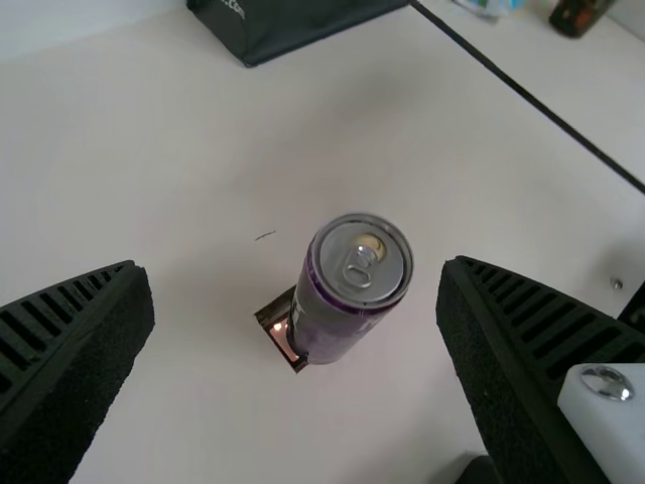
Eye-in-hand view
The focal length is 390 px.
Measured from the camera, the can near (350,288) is 195 mm away.
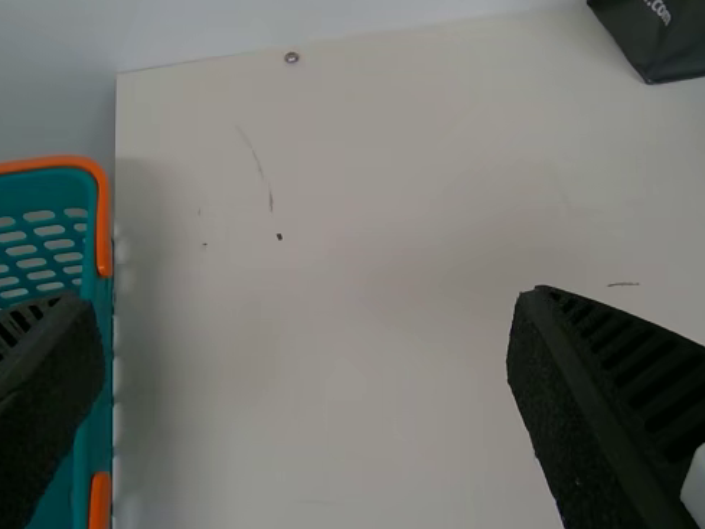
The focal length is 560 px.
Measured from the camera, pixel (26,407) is 88 mm away.
